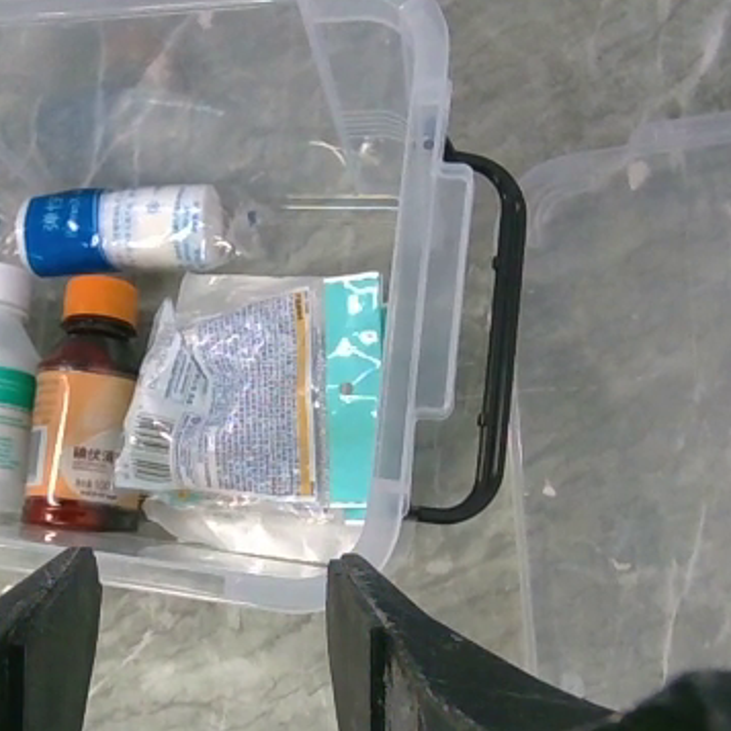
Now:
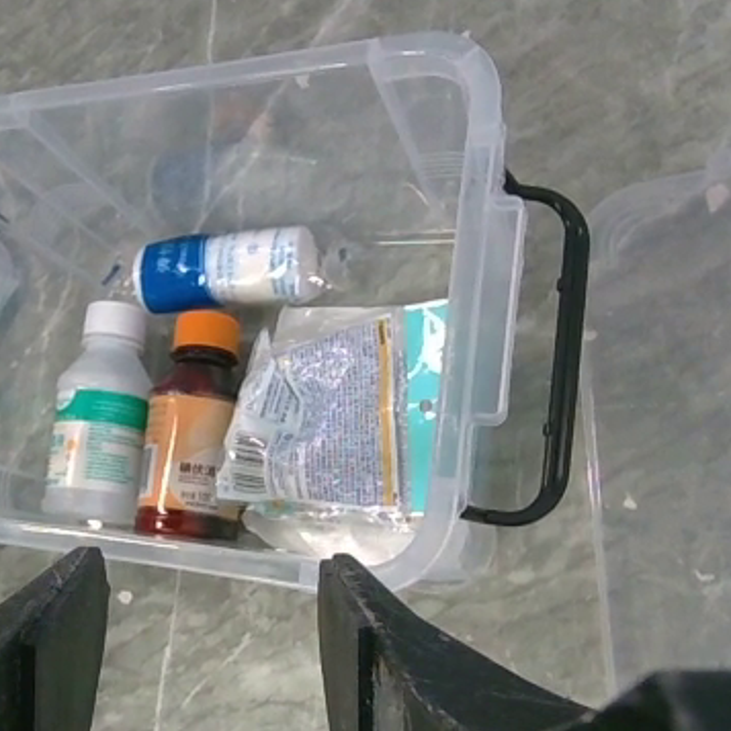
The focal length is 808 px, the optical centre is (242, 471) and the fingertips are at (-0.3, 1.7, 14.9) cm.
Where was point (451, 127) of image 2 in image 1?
[378, 82]
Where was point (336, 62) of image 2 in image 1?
out of view
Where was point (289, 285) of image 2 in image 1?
[194, 250]
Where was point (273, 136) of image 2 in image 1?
[173, 81]
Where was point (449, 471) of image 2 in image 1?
[393, 472]
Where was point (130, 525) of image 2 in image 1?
[16, 516]
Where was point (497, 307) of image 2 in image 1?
[444, 287]
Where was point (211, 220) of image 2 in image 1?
[104, 173]
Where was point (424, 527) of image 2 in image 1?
[366, 527]
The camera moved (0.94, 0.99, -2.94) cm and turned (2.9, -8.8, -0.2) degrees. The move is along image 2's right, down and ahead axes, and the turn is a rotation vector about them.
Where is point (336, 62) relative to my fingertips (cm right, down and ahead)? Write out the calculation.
Match in image 1: out of view, so can't triangulate
Depth ≈ 24.3 cm
Right of the camera = (x - centre x) × depth / focal length = (336 - 242) × 24.3 / 808 = 2.8 cm
Down from the camera = (y - centre y) × depth / focal length = (62 - 471) × 24.3 / 808 = -12.3 cm
Offset = (right, down, depth) - fingertips = (2.8, -12.3, 24.3) - (-0.3, 1.7, 14.9) = (3.1, -14.0, 9.4) cm
If I closed now, would that point be between the fingertips? no
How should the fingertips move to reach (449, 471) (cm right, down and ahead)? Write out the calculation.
Match in image 1: (393, 472)
Lens distortion: small
Corrected for the turn = (393, 472) rotated by (-2.9, 8.8, 0.2) degrees = (527, 515)
Shift in x = 527 - 449 = 78 px
Pixels from centre = 527 - 242 = 285 px
Depth = (focal length × move right - pixels from centre × move ahead) / shift = (808 × 0.94 - 285 × (-2.94)) / 78 = (759.52 - (-837.9)) / 78 = 1597.42 / 78 = 20.5 cm
Right of the camera = (x - centre x) × depth / focal length = (449 - 242) × 20.5 / 808 = 5.3 cm
Down from the camera = (y - centre y) × depth / focal length = (471 - 471) × 20.5 / 808 = 0.0 cm
Offset = (right, down, depth) - fingertips = (5.3, 0.0, 20.5) - (-0.3, 1.7, 14.9) = (5.6, -1.7, 5.6) cm
If I closed now, would that point be between the fingertips? no
